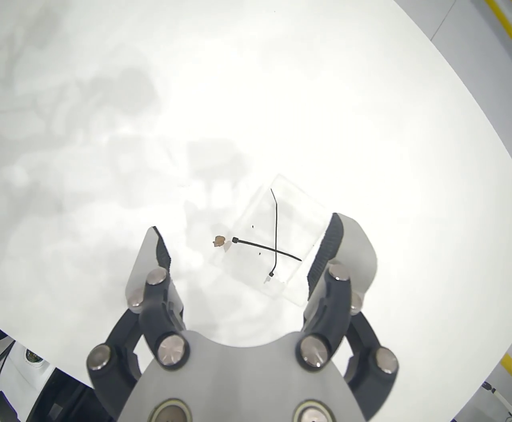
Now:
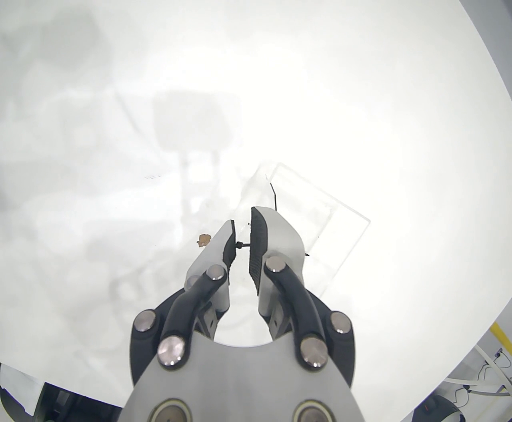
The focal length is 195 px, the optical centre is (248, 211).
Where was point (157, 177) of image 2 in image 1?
[184, 186]
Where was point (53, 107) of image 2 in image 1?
[113, 129]
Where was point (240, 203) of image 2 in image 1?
[247, 209]
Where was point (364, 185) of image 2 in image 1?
[355, 202]
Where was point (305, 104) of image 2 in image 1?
[303, 135]
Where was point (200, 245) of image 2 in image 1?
[215, 245]
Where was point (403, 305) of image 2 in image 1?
[401, 323]
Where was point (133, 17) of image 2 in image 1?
[178, 70]
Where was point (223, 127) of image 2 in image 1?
[238, 150]
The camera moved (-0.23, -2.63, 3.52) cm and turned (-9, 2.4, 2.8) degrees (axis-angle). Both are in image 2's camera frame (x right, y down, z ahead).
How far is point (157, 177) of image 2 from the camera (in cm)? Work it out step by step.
In image 1: (184, 186)
Lens distortion: small
Corrected for the turn = (184, 186) rotated by (9, -2.4, -2.8) degrees = (171, 157)
Disparity in y = 157 - 177 = -20 px
Pixels from centre = 157 - 211 = -54 px
Depth = (focal length × move down - pixels from centre × move ahead) / disparity = (195 × (-2.63) - (-54) × 3.52) / (-20) = (-512.85 - (-190.08)) / (-20) = -322.77 / (-20) = 16.1 cm
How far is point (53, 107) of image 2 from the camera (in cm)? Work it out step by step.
In image 1: (113, 129)
Lens distortion: too large to triangulate
Estimated depth ≈ 13.7 cm
